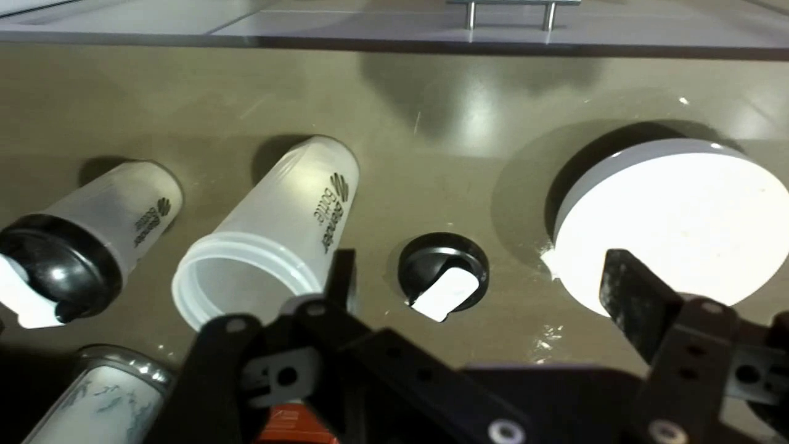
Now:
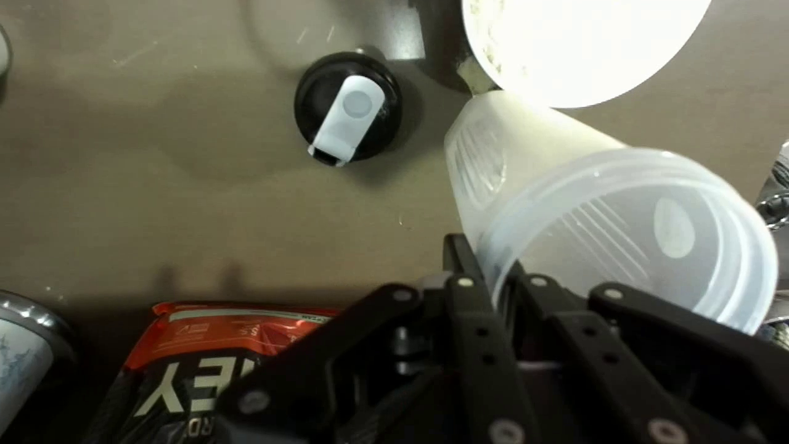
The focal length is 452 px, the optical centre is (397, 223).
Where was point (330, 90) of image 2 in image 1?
[431, 265]
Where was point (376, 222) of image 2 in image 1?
[451, 350]
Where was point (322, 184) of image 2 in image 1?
[410, 316]
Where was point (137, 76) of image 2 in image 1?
hidden
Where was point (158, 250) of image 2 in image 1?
hidden
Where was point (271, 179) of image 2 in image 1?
[368, 307]
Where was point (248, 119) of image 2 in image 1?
[358, 265]
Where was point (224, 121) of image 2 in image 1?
hidden
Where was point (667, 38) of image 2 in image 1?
[737, 287]
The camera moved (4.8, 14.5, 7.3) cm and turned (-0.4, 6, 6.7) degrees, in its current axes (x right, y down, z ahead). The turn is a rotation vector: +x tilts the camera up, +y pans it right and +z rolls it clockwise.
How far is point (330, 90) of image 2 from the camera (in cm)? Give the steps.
Match in image 1: (431, 265)
Lens distortion: small
Corrected for the turn = (431, 265) rotated by (0.4, -6, -6.7) degrees = (388, 260)
Disparity in y = 260 - 90 = 170 px
Pixels from centre = 260 - 223 = 37 px
Depth = (focal length · move down - pixels from centre · move ahead) / disparity = (452 · 14.5 - 37 · 7.3) / 170 = (6554 - 270.1) / 170 = 6283.9 / 170 = 37.0 cm
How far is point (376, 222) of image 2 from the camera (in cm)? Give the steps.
Match in image 1: (451, 350)
Lens distortion: small
Corrected for the turn = (451, 350) rotated by (0.4, -6, -6.7) degrees = (418, 341)
Disparity in y = 341 - 222 = 119 px
Pixels from centre = 341 - 223 = 118 px
Depth = (focal length · move down - pixels from centre · move ahead) / disparity = (452 · 14.5 - 118 · 7.3) / 119 = (6554 - 861.4) / 119 = 5692.6 / 119 = 47.8 cm
